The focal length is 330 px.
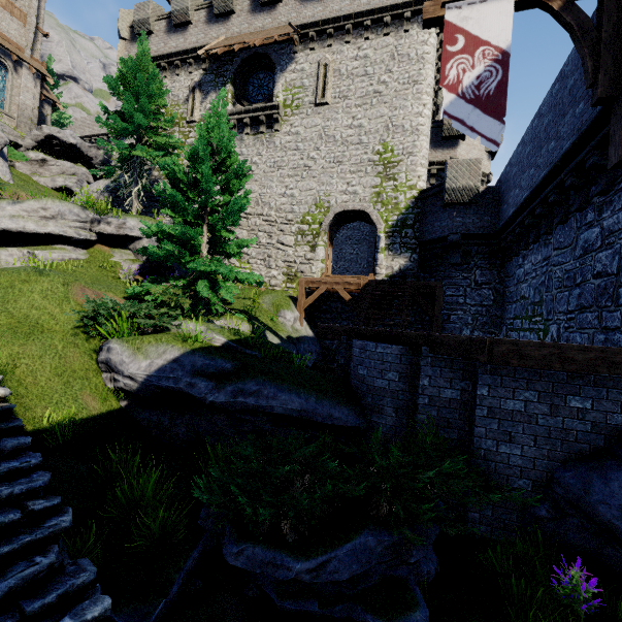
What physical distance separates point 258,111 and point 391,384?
59.6 feet

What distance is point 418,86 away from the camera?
664 inches

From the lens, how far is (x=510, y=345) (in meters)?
5.42

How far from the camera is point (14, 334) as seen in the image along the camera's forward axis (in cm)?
698

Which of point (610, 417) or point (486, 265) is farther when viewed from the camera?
point (486, 265)

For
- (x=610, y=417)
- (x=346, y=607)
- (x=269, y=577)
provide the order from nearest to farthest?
(x=346, y=607), (x=269, y=577), (x=610, y=417)

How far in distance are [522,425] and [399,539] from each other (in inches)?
113

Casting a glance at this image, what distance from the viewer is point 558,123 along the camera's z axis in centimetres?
852

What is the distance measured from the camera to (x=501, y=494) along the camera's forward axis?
4.99m

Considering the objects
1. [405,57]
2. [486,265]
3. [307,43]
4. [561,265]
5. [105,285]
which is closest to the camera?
[561,265]

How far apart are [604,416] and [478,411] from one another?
1831 millimetres

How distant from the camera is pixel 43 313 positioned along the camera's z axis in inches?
310

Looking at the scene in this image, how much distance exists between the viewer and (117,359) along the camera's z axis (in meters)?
7.13

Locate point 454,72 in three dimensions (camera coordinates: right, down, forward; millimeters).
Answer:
(2563, -4266, 6067)

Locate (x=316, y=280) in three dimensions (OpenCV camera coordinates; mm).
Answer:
(213, -1377, 14928)

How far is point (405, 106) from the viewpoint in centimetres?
1699

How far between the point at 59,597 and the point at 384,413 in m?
5.65

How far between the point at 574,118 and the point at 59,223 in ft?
52.0

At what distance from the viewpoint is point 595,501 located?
501 centimetres

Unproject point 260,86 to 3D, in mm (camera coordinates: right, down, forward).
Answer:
(-3129, -13768, 20436)

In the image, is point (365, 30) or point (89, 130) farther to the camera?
point (89, 130)

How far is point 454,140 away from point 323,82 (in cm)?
853

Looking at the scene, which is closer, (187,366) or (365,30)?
(187,366)
